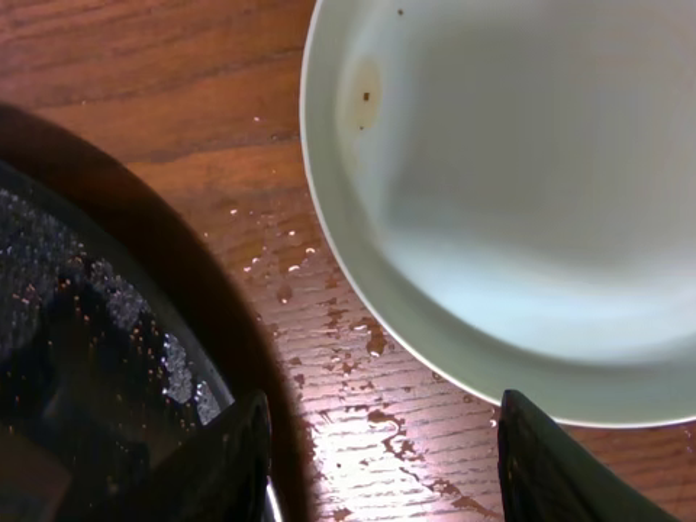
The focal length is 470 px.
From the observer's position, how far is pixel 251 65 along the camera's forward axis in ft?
0.57

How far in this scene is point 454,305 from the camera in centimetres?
15.8

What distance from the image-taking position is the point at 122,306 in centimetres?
18.7

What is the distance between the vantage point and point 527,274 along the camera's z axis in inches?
6.26

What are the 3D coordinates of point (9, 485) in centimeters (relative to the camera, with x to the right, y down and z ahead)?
(-14.2, 9.4, 20.6)

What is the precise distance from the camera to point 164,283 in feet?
0.62

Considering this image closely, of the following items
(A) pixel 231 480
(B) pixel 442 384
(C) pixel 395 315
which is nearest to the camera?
(A) pixel 231 480

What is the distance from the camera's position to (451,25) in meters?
0.15

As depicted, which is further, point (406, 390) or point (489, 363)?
point (406, 390)

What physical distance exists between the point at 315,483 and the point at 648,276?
14.5 cm

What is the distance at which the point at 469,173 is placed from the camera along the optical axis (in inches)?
6.26

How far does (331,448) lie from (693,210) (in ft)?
0.51

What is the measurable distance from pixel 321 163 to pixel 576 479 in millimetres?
110

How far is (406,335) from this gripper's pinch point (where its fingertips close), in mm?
52

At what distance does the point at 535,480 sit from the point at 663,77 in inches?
5.58

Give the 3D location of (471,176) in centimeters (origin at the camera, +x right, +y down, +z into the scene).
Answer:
(4.3, -2.9, 15.9)

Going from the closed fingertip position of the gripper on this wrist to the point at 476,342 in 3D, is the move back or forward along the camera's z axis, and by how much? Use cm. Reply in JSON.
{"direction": "forward", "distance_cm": 5.8}

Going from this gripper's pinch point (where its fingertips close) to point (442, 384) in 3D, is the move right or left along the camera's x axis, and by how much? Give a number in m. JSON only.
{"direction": "right", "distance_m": 0.030}

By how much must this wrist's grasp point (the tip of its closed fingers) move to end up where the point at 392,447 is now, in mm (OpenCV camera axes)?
(11, 37, 84)

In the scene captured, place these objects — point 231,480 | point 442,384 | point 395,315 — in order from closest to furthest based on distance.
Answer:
point 231,480 < point 395,315 < point 442,384

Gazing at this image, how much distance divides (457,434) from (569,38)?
0.475 ft

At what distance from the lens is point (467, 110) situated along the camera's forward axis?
157 millimetres

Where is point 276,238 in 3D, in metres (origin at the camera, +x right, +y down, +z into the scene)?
(-0.026, -0.008, 0.179)

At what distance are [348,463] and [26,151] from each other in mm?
176

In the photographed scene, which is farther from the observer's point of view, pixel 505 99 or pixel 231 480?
pixel 505 99

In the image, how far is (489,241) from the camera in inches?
6.29

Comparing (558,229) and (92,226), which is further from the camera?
(92,226)
